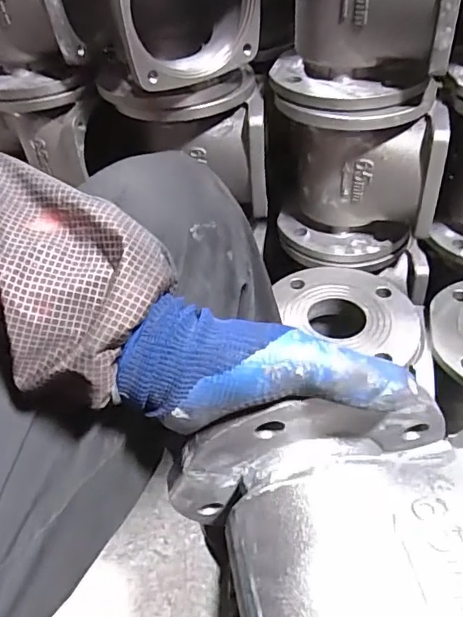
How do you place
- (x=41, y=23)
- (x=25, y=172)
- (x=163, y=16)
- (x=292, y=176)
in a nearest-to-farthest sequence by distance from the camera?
1. (x=25, y=172)
2. (x=41, y=23)
3. (x=163, y=16)
4. (x=292, y=176)

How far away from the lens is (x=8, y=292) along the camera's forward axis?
0.257 m

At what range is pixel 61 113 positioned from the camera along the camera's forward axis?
647mm

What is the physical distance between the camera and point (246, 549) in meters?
0.294

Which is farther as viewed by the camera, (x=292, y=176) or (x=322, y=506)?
(x=292, y=176)

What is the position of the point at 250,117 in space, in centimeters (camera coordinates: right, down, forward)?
(2.2, -21.7, 58.6)

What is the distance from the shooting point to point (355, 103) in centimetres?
52.6

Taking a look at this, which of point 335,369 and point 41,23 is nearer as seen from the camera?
point 335,369

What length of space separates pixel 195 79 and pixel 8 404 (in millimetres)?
384

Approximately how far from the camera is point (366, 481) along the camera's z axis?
29.3 centimetres

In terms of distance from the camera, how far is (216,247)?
13.26 inches

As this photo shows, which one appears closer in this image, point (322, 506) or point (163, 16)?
point (322, 506)

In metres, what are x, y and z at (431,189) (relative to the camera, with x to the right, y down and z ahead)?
(0.221, -0.131, 0.581)

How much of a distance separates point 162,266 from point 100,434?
11.6cm

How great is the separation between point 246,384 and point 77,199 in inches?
5.14

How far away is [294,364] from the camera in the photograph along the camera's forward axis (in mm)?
266

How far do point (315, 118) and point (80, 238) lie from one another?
353 mm

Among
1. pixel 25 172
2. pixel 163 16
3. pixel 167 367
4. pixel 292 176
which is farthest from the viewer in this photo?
pixel 292 176

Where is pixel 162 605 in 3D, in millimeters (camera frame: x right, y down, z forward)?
(-74, 318, 600)

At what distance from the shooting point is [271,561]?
28.1cm

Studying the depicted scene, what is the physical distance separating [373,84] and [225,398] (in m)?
0.414

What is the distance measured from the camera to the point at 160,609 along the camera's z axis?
59.7 centimetres

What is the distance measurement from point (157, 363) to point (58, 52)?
49.1 cm
